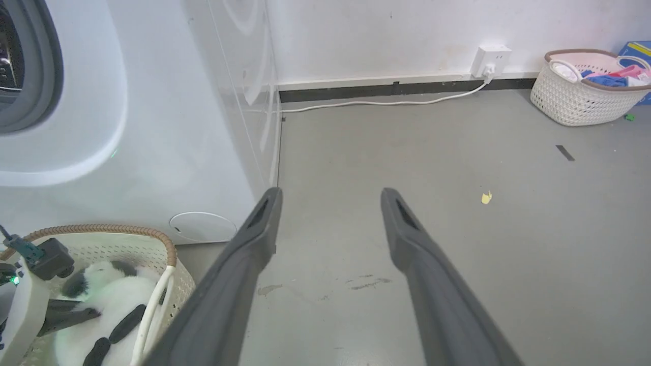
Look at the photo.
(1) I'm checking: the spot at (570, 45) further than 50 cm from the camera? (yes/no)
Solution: Yes.
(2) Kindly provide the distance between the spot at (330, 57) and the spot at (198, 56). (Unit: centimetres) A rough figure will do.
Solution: 61 cm.
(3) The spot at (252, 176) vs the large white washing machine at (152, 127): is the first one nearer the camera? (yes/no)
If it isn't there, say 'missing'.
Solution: No.
